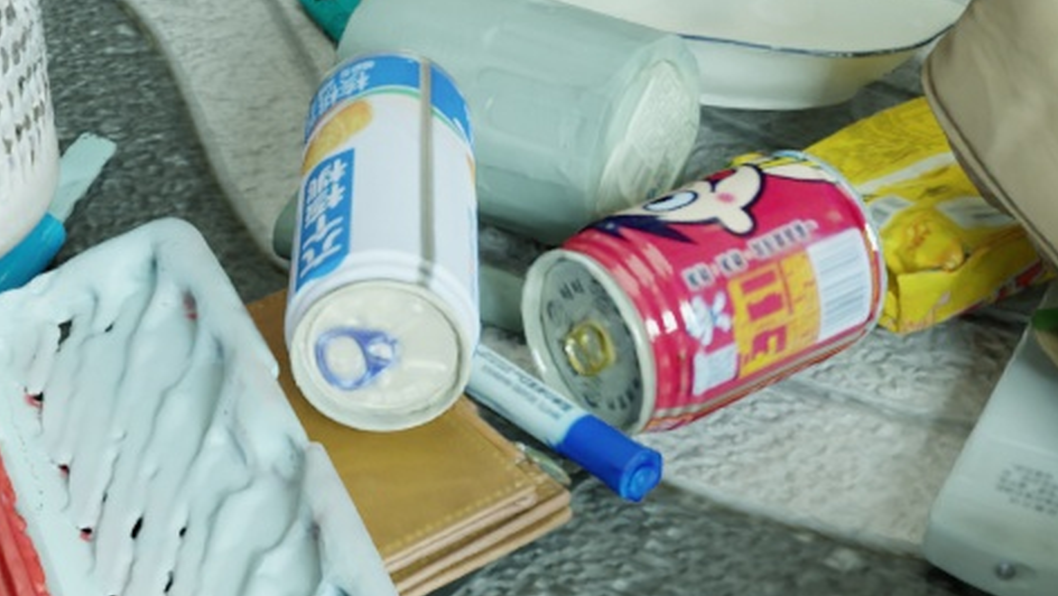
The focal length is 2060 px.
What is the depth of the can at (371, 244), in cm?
60.2
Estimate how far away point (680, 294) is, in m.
0.586
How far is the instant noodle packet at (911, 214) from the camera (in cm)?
68.5
